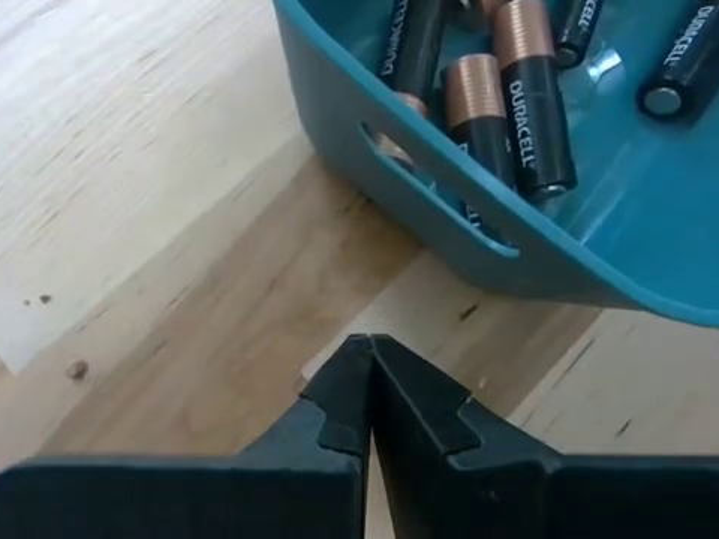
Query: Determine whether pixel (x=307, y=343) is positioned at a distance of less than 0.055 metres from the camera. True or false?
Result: False
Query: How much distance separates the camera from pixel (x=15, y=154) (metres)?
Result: 0.113 metres
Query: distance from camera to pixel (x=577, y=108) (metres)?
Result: 0.140 metres
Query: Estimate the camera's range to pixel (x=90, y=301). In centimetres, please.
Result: 11.1 centimetres
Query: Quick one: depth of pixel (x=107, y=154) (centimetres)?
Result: 11.7 centimetres
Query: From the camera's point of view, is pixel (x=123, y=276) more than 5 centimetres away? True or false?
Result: True
